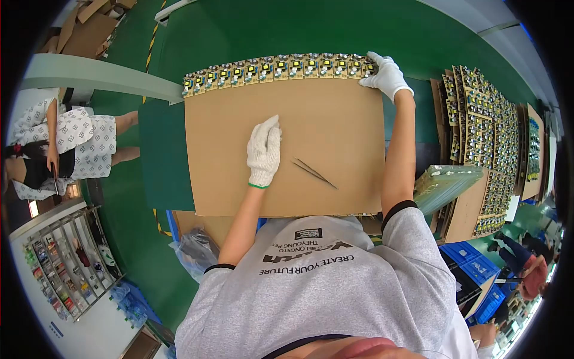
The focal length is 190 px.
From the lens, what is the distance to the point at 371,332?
124 millimetres

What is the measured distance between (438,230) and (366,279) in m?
0.452

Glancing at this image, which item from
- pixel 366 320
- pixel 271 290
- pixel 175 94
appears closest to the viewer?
pixel 366 320

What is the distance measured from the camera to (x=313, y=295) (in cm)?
19.7

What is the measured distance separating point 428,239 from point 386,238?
0.255 ft

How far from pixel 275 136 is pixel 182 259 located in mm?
813

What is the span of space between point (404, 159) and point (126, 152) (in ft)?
3.962

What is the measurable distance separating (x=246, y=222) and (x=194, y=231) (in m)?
0.524

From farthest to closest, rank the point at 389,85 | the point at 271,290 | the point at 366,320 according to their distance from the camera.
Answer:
1. the point at 389,85
2. the point at 271,290
3. the point at 366,320

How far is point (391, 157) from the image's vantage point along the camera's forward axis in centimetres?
31.0

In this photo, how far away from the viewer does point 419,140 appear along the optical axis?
420 mm

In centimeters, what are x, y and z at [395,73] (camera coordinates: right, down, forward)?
(22.1, -22.0, 28.0)

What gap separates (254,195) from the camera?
37.3 centimetres

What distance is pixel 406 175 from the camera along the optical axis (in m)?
0.293

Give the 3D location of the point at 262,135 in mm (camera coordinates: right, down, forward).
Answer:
(-48, -88, 350)

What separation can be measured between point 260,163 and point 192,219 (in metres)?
0.624

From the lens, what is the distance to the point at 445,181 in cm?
24.4

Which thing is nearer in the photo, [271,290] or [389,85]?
[271,290]

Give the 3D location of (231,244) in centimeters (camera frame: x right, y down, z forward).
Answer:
(-10.8, 12.4, 33.4)

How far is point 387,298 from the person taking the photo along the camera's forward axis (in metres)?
0.154

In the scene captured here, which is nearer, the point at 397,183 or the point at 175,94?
the point at 397,183

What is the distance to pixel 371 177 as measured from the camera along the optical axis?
1.333 ft
